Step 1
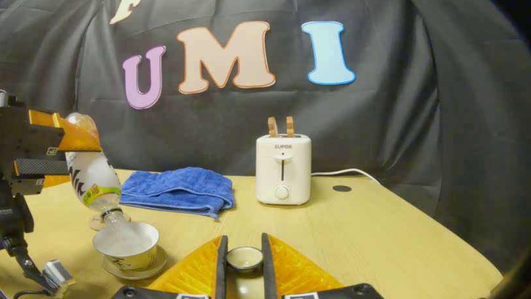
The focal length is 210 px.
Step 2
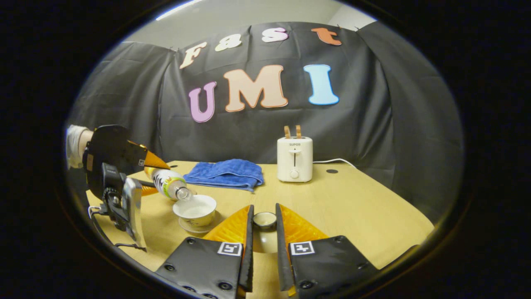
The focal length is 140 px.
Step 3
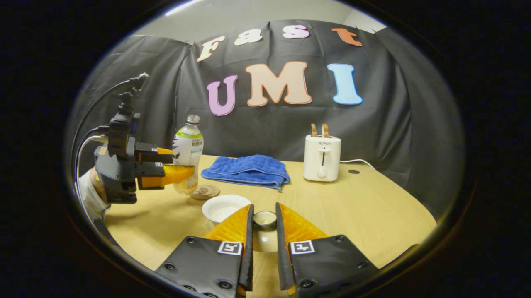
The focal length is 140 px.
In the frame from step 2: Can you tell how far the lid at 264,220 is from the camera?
Approx. 11.9 cm

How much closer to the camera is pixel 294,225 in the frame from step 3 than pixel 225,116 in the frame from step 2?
72.2 cm

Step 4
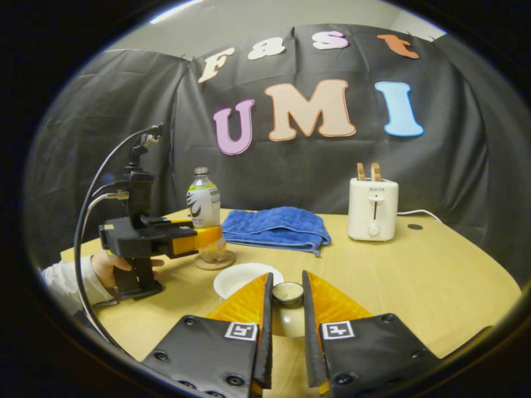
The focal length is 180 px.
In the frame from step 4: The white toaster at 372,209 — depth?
Approx. 38.0 cm

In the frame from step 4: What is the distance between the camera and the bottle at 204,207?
Approx. 30.8 cm

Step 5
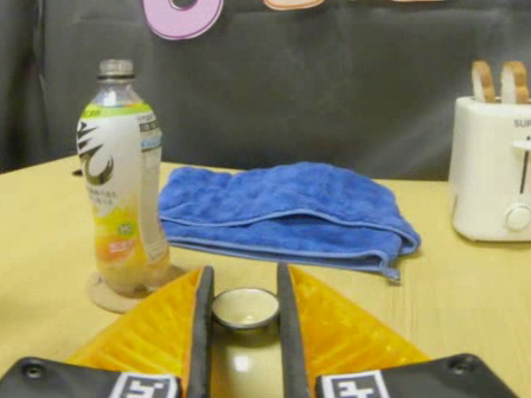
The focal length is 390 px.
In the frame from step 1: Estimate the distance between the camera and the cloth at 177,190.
Approx. 46.7 cm

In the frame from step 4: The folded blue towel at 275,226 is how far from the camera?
Approx. 46.7 cm

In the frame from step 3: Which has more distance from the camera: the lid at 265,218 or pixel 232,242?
The lid at 265,218

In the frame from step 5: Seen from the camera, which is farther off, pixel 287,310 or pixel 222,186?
Pixel 222,186

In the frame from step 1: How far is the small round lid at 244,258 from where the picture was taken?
Approx. 11.7 cm

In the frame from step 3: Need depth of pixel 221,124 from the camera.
Approx. 88.9 cm

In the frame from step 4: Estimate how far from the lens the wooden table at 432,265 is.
Approx. 22.0 cm

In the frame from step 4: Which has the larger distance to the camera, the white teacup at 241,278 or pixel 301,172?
Pixel 301,172

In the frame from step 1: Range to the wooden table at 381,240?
Approx. 29.7 cm

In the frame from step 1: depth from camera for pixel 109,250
Approx. 16.4 cm

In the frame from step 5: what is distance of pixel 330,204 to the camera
Approx. 44.9 cm

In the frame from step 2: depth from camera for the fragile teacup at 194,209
Approx. 20.0 cm

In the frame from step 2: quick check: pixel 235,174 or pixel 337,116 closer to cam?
Pixel 235,174

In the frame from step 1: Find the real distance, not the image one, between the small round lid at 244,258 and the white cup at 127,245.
Approx. 16.9 cm

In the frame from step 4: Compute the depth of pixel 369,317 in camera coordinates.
Approx. 5.7 cm

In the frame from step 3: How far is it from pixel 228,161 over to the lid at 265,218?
Approx. 52.2 cm

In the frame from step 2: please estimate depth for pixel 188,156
Approx. 93.9 cm

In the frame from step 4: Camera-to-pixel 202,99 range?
Approx. 94.0 cm

